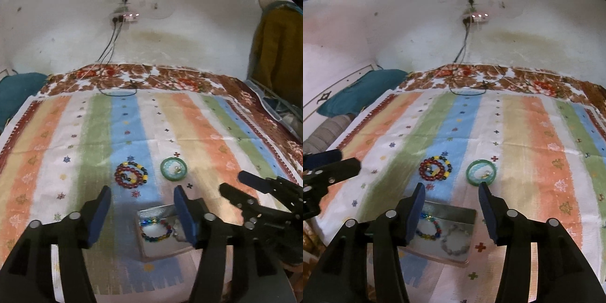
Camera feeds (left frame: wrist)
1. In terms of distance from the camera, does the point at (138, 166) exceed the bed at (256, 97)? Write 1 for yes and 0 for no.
0
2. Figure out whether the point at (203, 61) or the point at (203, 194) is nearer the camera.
the point at (203, 194)
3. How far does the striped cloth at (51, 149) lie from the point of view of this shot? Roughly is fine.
15 in
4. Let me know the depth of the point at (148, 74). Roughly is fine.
33 in
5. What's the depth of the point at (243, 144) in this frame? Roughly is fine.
21 in
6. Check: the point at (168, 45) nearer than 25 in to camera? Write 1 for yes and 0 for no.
0
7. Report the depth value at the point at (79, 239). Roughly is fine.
2 in
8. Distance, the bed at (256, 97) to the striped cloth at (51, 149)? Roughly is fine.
55 in
